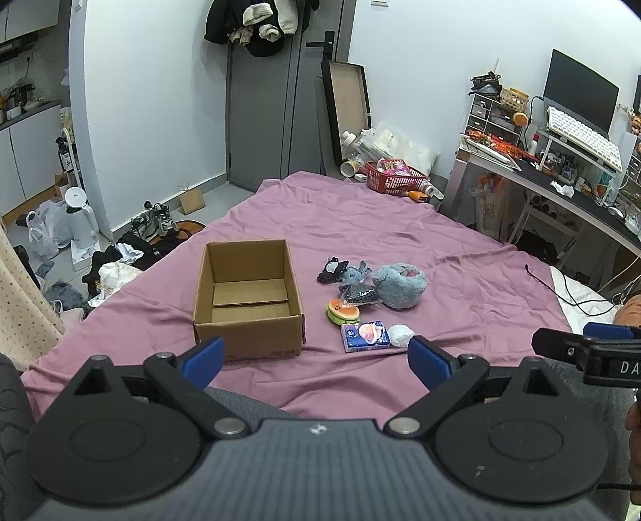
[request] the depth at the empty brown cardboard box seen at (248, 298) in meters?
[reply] Depth: 0.534 m.
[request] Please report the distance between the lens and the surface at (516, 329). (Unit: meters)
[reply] 0.508 m from the camera.
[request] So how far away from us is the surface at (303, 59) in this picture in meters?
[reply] Maybe 1.220 m.
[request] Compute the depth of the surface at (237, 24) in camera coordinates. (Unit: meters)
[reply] About 1.048 m.
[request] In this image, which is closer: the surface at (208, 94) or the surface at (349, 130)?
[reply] Going with the surface at (349, 130).
